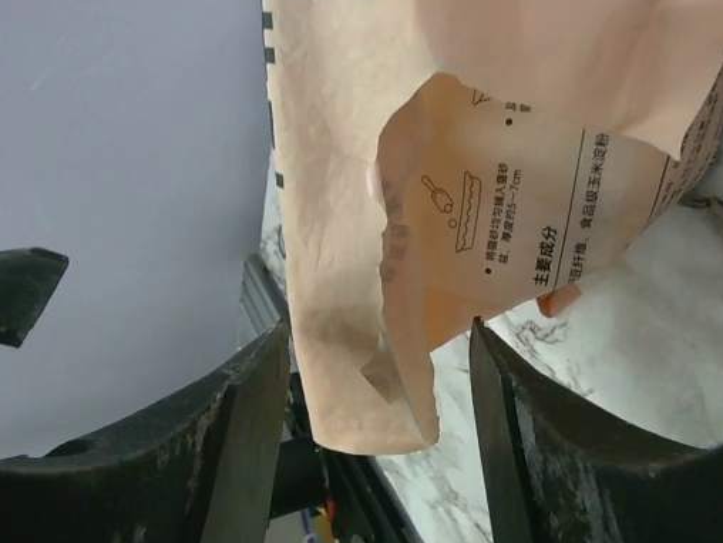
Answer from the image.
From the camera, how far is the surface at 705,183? 19.0cm
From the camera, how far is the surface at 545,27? 11.6cm
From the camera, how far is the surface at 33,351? 67.8cm
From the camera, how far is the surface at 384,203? 12.8cm
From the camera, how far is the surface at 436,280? 17.4cm
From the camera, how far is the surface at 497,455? 10.6cm
